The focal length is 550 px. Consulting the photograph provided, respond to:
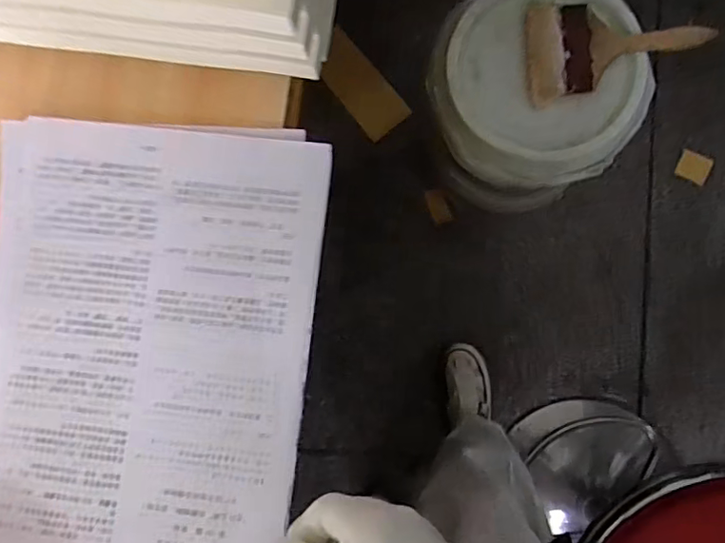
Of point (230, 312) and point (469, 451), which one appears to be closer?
point (230, 312)

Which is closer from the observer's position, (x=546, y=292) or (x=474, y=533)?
(x=474, y=533)

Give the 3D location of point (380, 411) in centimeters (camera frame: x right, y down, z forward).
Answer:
(3.6, 28.6, 112.4)

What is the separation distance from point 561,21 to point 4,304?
68.0cm

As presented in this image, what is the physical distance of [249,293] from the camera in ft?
1.159

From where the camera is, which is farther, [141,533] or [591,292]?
[591,292]

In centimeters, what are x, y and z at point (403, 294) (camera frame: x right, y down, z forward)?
(8.4, 4.7, 112.5)

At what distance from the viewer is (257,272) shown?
354 mm

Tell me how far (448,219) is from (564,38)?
0.491m

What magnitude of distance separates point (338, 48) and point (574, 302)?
2.390 ft

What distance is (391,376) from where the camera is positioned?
1.122m

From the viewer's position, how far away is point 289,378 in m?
0.346

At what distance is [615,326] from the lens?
1.147 m

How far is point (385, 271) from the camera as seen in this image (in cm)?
113.9

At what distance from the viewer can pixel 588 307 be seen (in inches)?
45.60

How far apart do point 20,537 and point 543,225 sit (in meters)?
1.042

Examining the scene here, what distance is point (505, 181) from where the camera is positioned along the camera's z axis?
0.730 metres

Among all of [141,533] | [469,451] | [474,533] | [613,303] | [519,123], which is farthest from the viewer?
[613,303]

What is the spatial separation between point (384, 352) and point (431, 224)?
0.927 feet

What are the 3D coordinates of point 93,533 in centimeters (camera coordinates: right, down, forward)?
(-16.9, 16.5, 34.4)

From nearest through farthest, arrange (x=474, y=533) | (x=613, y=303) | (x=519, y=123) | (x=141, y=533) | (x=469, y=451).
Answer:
(x=141, y=533) < (x=474, y=533) < (x=519, y=123) < (x=469, y=451) < (x=613, y=303)

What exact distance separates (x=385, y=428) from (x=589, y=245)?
56.5cm

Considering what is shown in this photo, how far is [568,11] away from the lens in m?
0.703
